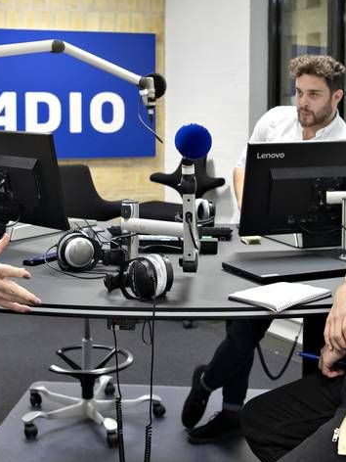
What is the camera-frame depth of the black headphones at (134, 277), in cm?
221.1
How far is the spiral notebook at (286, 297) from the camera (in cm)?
225.8
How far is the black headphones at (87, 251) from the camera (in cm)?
260.5
